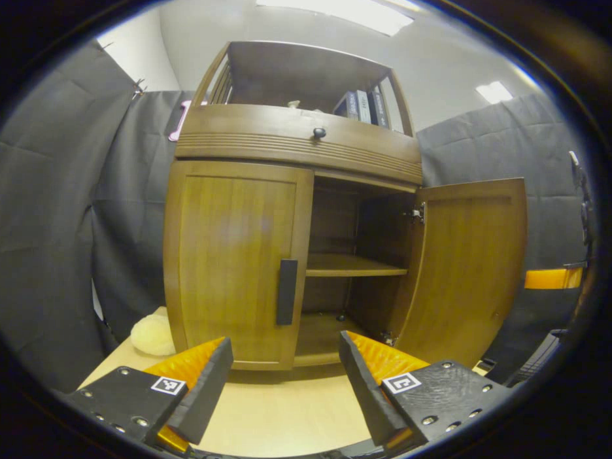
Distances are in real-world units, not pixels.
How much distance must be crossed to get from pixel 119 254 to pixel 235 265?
801mm

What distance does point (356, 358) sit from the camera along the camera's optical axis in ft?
0.357

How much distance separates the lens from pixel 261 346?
0.447 m

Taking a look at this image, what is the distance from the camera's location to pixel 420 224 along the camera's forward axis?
517 mm

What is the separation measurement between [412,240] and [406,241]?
27 millimetres

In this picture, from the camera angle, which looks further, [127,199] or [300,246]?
[127,199]

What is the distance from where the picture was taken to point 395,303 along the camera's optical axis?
1.857ft

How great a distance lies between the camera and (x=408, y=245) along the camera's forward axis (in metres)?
0.562

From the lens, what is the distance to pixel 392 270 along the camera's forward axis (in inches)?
21.33

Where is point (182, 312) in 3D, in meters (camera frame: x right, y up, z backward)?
(-0.288, -0.225, -0.396)

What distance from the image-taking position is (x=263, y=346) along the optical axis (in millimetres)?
449

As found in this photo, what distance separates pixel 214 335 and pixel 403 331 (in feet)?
1.713

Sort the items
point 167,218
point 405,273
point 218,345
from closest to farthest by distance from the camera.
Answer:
1. point 218,345
2. point 167,218
3. point 405,273

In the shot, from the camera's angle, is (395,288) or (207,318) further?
(395,288)

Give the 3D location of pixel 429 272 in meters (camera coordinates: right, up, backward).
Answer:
(0.324, -0.124, -0.462)

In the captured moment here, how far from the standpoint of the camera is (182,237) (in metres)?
0.396

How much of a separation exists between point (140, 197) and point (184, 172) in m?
0.642
